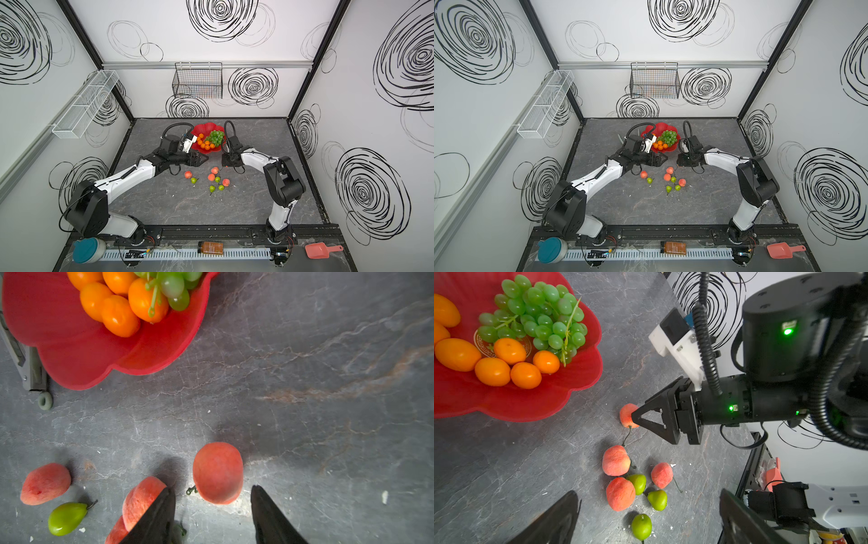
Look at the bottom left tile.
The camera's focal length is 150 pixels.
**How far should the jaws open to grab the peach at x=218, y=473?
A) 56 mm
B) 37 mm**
B

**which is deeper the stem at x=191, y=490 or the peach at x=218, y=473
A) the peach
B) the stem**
B

